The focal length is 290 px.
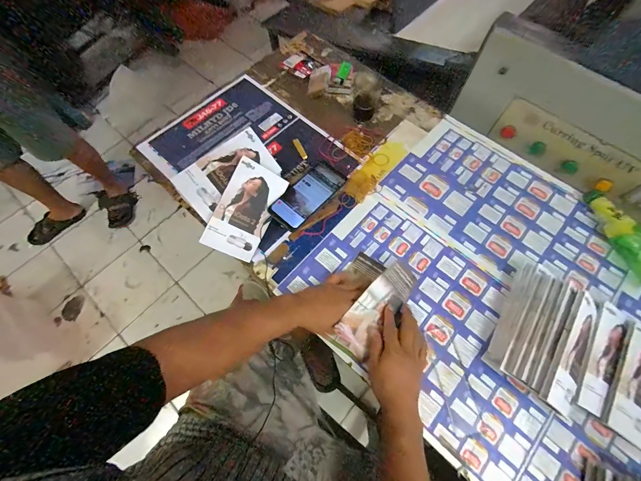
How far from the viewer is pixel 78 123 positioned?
1.67m

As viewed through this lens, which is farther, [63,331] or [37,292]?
[37,292]

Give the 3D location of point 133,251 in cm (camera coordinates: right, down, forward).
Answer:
(-90.0, 5.4, 137.9)

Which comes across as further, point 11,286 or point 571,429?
point 11,286

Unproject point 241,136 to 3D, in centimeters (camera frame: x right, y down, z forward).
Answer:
(-15.1, -19.9, 54.8)

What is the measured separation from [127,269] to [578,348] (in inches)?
61.95

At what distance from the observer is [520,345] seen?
1.499 ft

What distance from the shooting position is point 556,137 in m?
0.64

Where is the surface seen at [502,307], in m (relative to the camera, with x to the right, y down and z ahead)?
(0.335, 0.124, 0.529)

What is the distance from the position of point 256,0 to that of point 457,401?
262.6 centimetres

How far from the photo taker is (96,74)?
1.75 meters

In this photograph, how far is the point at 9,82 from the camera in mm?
1352

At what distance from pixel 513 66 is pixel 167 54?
2.10 m

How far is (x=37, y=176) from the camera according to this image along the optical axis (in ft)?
4.87

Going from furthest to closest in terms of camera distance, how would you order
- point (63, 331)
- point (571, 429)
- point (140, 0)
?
point (140, 0) > point (63, 331) > point (571, 429)

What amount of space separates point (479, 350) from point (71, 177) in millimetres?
2022

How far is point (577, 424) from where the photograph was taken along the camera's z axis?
1.516ft

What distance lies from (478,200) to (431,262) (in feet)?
0.61

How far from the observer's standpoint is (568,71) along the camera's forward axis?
0.56 m

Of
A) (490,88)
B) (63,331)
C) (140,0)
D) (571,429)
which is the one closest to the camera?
(571,429)

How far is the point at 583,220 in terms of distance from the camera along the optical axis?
0.60 m

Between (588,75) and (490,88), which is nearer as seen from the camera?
(588,75)

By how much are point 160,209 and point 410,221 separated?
4.309 feet
